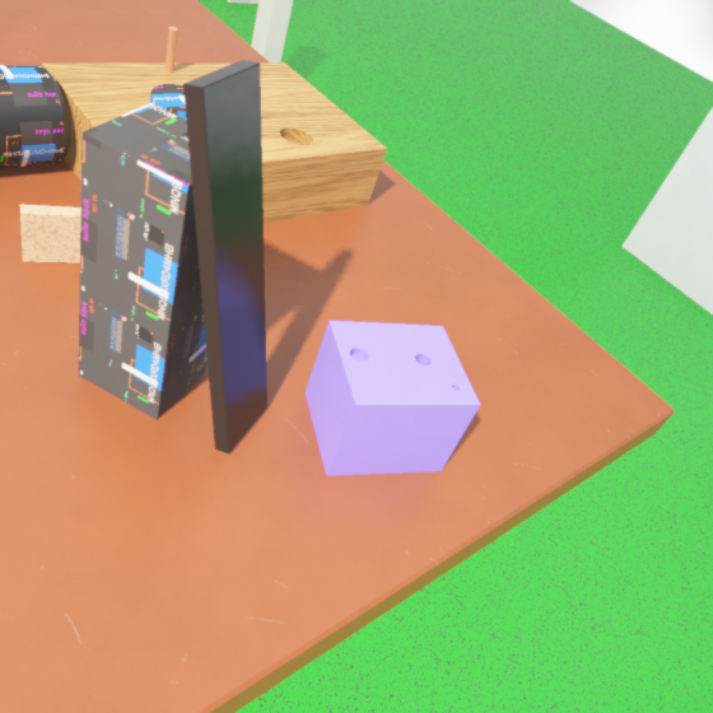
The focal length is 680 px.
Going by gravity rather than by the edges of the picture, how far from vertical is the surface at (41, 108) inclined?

36 degrees.

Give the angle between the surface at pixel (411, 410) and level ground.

88 degrees.

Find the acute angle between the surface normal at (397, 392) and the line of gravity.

0 degrees.

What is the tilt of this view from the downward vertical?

49 degrees.

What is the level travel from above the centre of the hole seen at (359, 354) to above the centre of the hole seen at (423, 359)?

37mm.

